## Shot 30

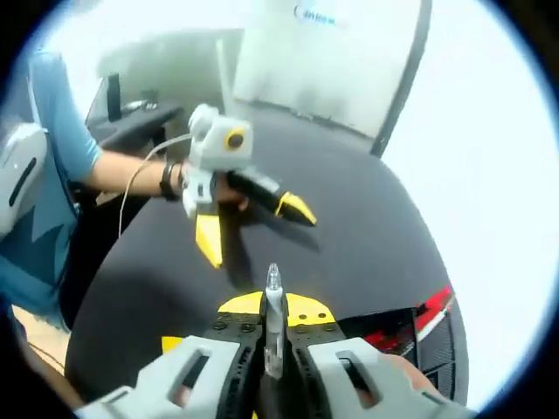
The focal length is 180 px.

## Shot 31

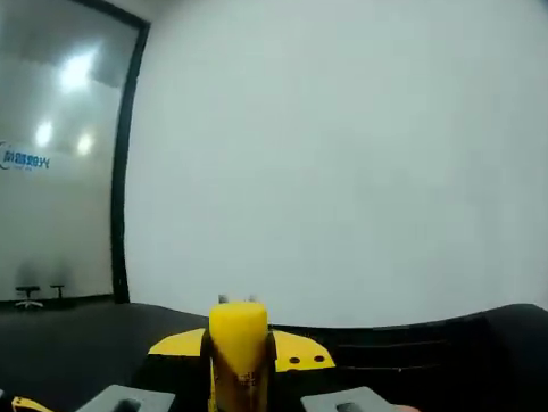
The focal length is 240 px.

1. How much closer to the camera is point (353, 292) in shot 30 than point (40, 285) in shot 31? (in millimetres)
269 millimeters
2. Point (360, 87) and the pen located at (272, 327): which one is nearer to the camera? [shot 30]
the pen located at (272, 327)
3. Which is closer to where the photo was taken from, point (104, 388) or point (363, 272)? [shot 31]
point (104, 388)
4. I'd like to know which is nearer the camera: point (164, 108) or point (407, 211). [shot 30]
point (407, 211)
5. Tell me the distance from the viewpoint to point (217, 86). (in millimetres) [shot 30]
710 millimeters
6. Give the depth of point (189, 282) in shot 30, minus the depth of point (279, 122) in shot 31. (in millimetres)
-379 millimeters
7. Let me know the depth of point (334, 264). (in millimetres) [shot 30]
268 millimeters
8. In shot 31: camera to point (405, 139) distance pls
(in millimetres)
434 millimeters
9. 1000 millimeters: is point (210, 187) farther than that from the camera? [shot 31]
no
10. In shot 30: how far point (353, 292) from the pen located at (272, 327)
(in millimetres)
179 millimeters
